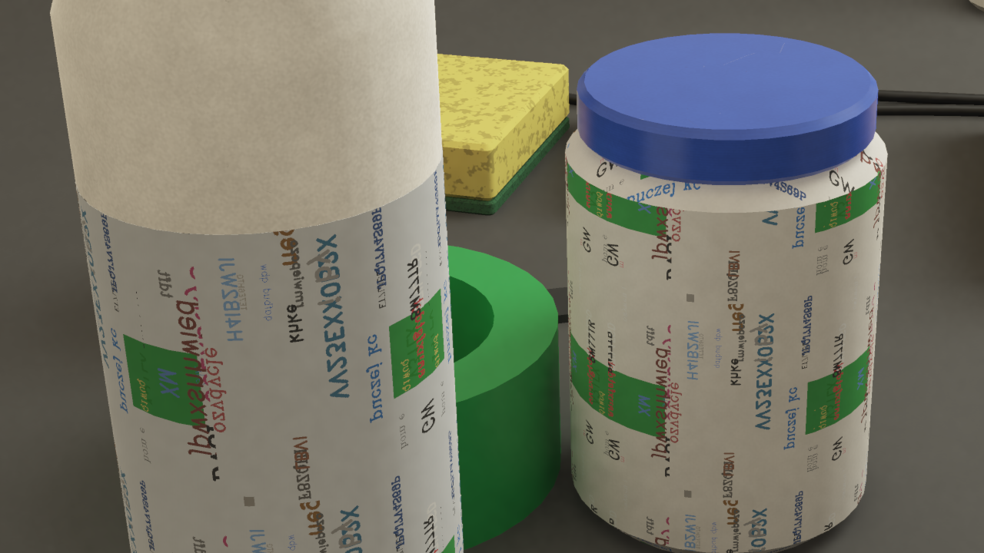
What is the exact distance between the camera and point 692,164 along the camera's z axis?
0.44m

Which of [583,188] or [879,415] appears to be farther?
[879,415]

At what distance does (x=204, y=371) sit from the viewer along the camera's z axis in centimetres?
35.1

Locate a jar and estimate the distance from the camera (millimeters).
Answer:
[723, 289], 450 millimeters

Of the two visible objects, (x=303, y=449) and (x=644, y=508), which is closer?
(x=303, y=449)

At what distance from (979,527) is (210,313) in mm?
257

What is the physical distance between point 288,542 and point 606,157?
14.3 cm

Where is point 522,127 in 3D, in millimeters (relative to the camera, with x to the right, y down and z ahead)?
(12, -61, 729)

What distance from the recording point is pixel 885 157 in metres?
0.47

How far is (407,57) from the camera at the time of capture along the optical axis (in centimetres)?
34.2

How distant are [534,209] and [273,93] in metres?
0.39

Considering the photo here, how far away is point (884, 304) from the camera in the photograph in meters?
0.63

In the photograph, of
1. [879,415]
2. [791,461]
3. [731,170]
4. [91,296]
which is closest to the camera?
[731,170]

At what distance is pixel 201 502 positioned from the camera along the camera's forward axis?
36.7 cm

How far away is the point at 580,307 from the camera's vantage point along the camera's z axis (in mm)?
483

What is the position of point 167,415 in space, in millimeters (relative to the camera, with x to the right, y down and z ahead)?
(-66, 28, 361)

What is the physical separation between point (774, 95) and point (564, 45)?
0.45 m

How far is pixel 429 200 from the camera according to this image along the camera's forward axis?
1.183 feet
